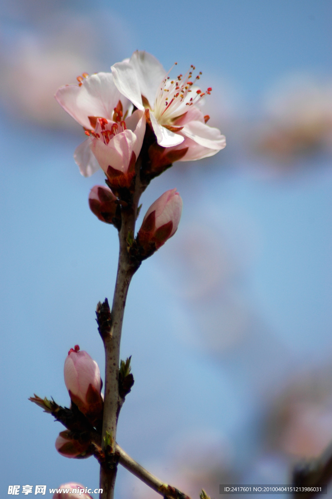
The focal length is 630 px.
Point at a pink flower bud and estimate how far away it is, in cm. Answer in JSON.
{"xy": [83, 382], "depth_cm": 11.5}
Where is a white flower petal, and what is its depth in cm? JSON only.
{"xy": [147, 74], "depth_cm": 13.8}
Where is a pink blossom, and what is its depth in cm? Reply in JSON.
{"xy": [169, 105], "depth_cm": 13.8}
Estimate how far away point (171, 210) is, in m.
0.123
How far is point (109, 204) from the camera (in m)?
0.128
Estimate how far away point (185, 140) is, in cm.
13.0
